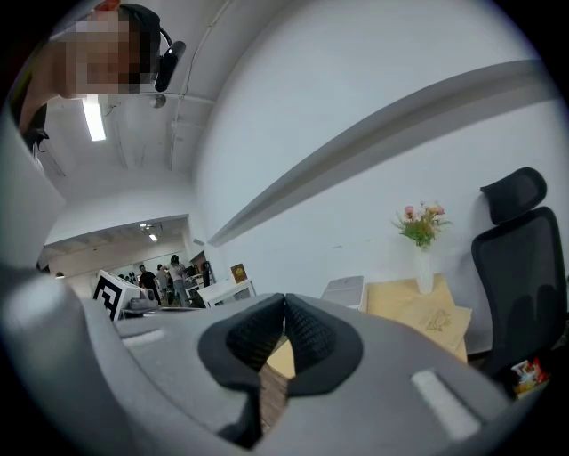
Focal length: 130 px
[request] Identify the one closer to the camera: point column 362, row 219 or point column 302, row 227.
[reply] Point column 362, row 219.
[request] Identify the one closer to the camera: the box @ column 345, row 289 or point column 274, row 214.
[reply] The box @ column 345, row 289.
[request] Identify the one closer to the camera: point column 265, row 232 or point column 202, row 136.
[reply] Point column 265, row 232.
